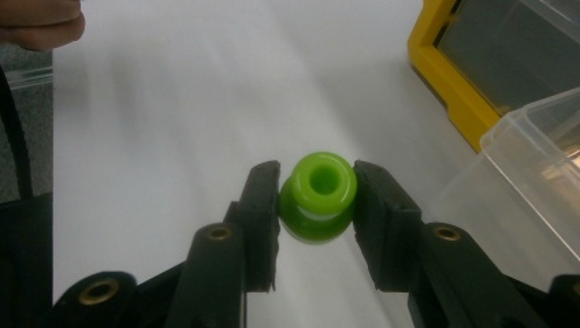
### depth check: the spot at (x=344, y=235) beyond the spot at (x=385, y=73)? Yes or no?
No.

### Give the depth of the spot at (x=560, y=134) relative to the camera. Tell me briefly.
Approximately 15.4 centimeters.

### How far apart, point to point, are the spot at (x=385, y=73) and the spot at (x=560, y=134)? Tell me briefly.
Around 14.2 centimeters, point to point.

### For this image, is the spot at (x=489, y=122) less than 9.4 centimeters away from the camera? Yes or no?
No.

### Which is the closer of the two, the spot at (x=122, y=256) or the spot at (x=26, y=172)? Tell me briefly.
The spot at (x=122, y=256) is in front.

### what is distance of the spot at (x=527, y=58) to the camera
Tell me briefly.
The camera is 19.0 centimeters from the spot at (x=527, y=58).

